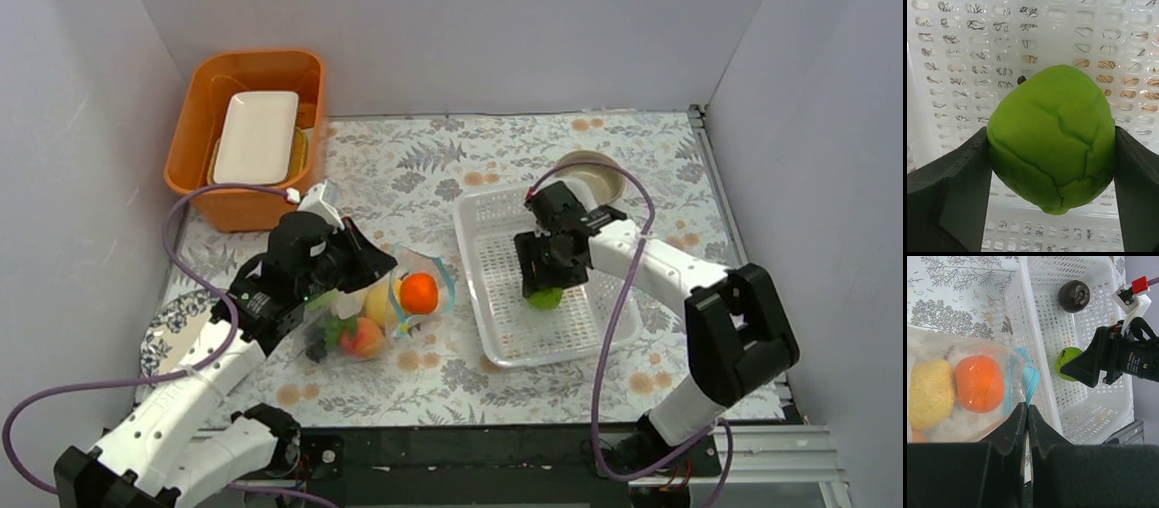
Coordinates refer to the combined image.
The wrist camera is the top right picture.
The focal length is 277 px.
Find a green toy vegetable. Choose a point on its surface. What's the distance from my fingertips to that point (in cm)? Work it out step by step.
Where the fingertips would meet: at (1054, 134), depth ~ 14.9 cm
Green toy vegetable: at (1052, 138), depth ~ 11.7 cm
Forward = object depth - fingertip depth = 11.7 - 14.9 = -3.2 cm
Right of the fingertips ~ -0.1 cm
Down from the fingertips ~ -0.3 cm
Straight-line distance = sqrt(forward**2 + right**2 + down**2) = sqrt((-3.2)**2 + (-0.1)**2 + (-0.3)**2) = 3.2 cm
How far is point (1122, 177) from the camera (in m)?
0.125
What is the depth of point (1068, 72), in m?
0.134
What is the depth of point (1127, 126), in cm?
18.8
